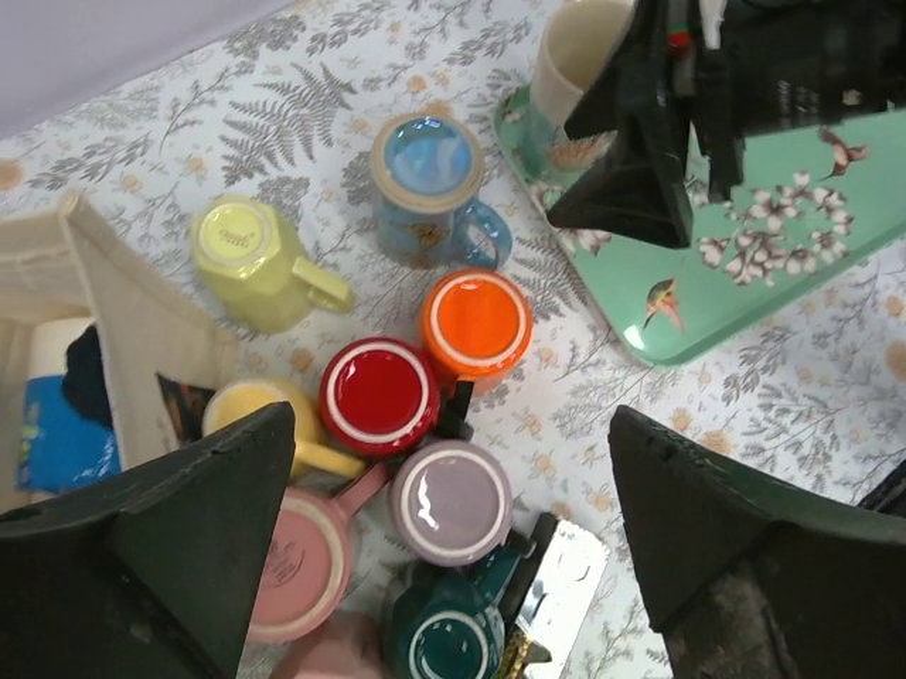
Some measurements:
Is the gap between the fingertips and the orange mug at (476, 311) smaller than 20 centimetres?
No.
Is the gap between the fingertips and the yellow mug at (249, 253) smaller than 15 centimetres?
No.
